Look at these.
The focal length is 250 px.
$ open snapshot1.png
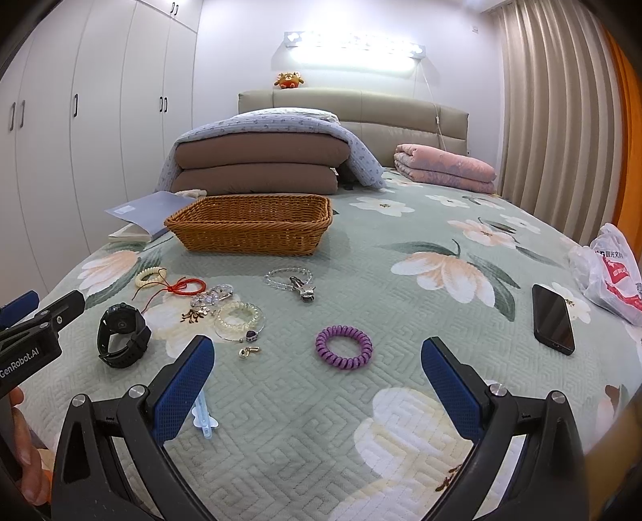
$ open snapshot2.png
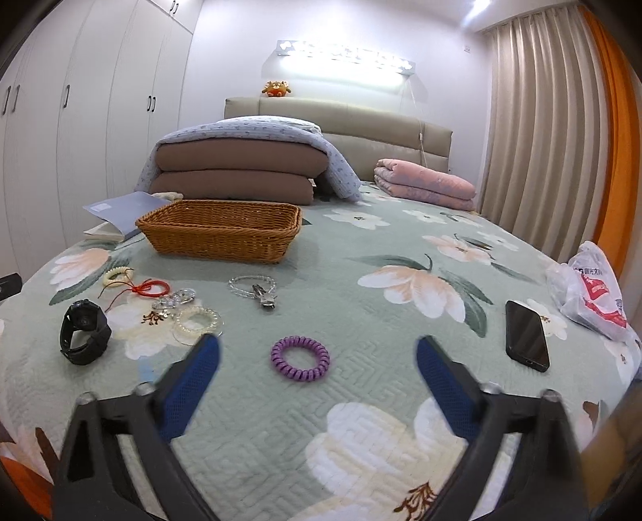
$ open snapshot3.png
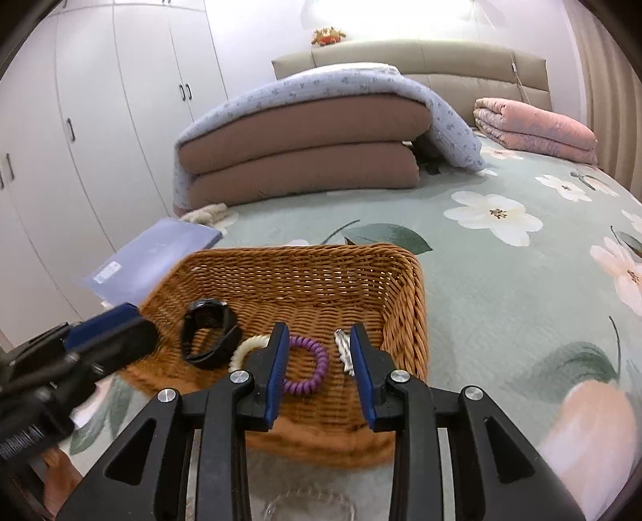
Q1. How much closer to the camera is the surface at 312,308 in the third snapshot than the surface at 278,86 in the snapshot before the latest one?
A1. 133.1 centimetres

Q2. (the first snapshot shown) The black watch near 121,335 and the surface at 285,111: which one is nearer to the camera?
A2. The black watch near 121,335

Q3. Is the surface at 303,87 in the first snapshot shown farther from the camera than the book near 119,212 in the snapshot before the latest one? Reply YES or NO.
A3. YES

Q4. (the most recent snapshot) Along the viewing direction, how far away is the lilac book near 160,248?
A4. 40.1 centimetres

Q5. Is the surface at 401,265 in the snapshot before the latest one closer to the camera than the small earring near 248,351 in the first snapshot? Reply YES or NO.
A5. NO

